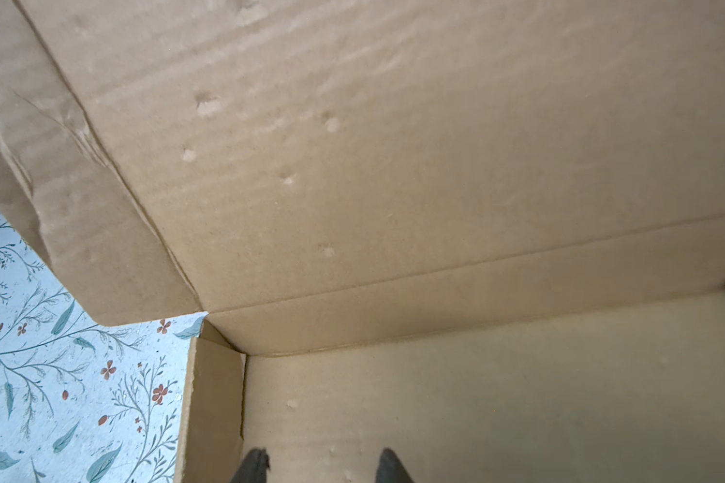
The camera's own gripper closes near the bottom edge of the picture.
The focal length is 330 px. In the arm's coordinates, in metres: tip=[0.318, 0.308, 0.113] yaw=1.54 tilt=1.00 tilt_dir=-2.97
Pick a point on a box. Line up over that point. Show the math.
Box: pixel (458, 202)
Spot straight below the gripper: (371, 468)
Gap right in the image: about 0.057 m
Gap up in the image: about 0.091 m
Image right, in the arm's axes = (cos(yaw), sin(yaw)) = (cos(1.54), sin(1.54)) = (0.031, 1.000)
Image up, in the arm's axes = (-sin(yaw), cos(yaw)) = (-1.000, 0.031)
Move = gap right * image right + gap up * image up = 0.057 * (0.031, 1.000) + 0.091 * (-1.000, 0.031) = (-0.089, 0.060) m
New position = tip + move = (0.318, 0.308) + (-0.089, 0.060) = (0.229, 0.368) m
Length of the move = sqrt((-0.089)^2 + 0.060^2) = 0.107 m
Already lined up (within 0.02 m)? 0.107 >= 0.02, so no
